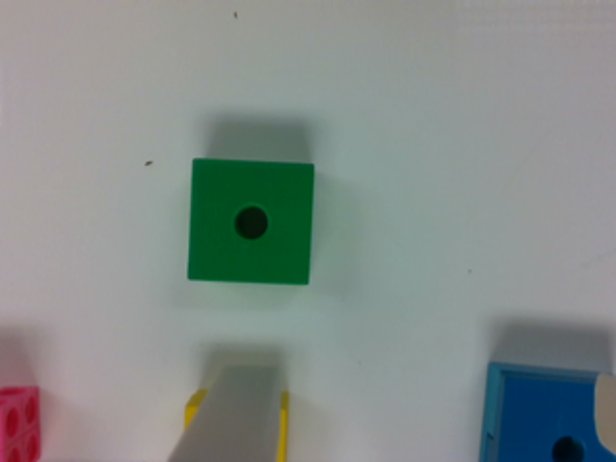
1. depth of the surface at (493,114)
(in metres)
About 0.318 metres from the camera.
2. How far is the surface at (395,160) from where the picture was taken? (in metres)
Roughly 0.318 metres from the viewpoint.
3. What depth would a depth sensor at the camera report for the surface at (79,87)? (in metres)
I'd estimate 0.316 metres.
4. Measure the surface at (395,160) to the surface at (270,335), straight line. (in metres)
Around 0.116 metres.
